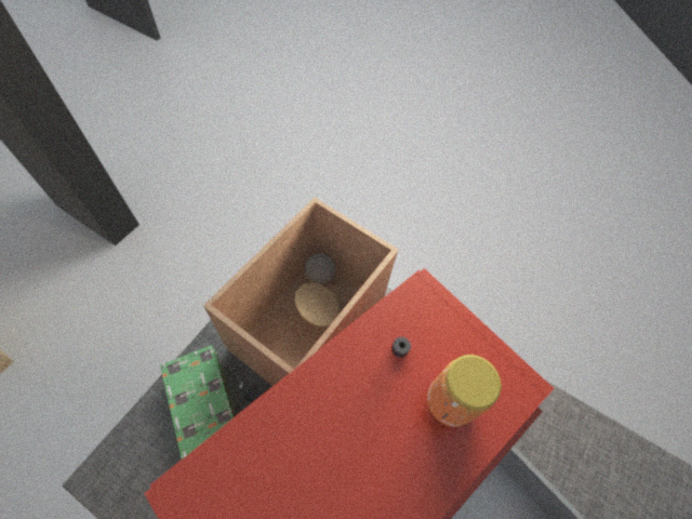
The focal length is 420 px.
Q1. does the jar seen at [464, 390] sit further than 30 cm away from the lens
Answer yes or no.
A1. Yes

Q2. How distant is the gear seen at [401, 350] from the spot at [112, 330]? Roughly is fine. Tell me briefly.
A2. ~153 cm

Q3. Give an estimate of the distance between the box seen at [197, 397] and the jar seen at [464, 390]. Roughly is fine. Answer in a sentence.
A3. That's roughly 52 cm.

Q4. Need the camera-distance difference: the spot at [399, 268] minus the box seen at [197, 397]. Roughly is fine. Answer in a sentence.
A4. I'd say 116 cm.

Q5. How far away does the coaster seen at [317, 304] sit from the point where this was shot? Roughly is fine. Tell me briefly.
A5. Depth: 90 cm.

Q6. From where this photo was taken, how far away is the spot at [235, 290]? Roughly is fine. Tell me briefly.
A6. Depth: 76 cm.

Q7. Distance of the gear seen at [401, 350] from the lens? Roughly is fine. Tell me briefly.
A7. About 59 cm from the camera.

Q8. What's the distance to the spot at [411, 266] from the camera position? Roughly is fine. Answer in a sentence.
A8. Its depth is about 195 cm.

